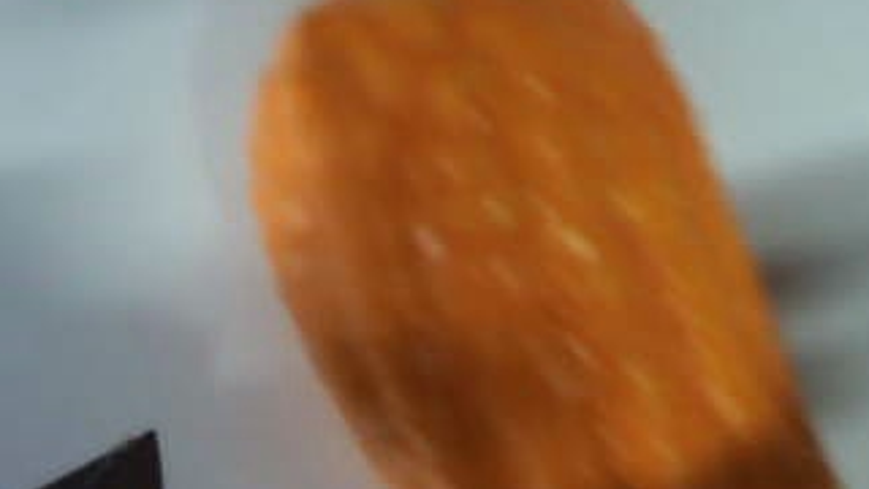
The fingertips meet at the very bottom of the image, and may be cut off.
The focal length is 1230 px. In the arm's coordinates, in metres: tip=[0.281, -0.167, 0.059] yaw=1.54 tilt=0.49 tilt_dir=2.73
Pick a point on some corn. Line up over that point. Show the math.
Corn: pixel (563, 468)
Going straight down, the gripper lands at: (581, 474)
Gap right in the picture ~ -0.004 m
Gap up in the picture ~ 0.001 m
Picture right, in the arm's axes = (cos(yaw), sin(yaw)) = (cos(1.54), sin(1.54)) = (0.031, 1.000)
Picture up, in the arm's axes = (-sin(yaw), cos(yaw)) = (-1.000, 0.031)
Move = gap right * picture right + gap up * picture up = -0.004 * (0.031, 1.000) + 0.001 * (-1.000, 0.031) = (-0.001, -0.004) m
Target = tip + move = (0.281, -0.167) + (-0.001, -0.004) = (0.280, -0.171) m
Distance to move = sqrt((-0.001)**2 + (-0.004)**2) = 0.004 m
Already lined up (within 0.02 m)? 0.004 < 0.02, so yes
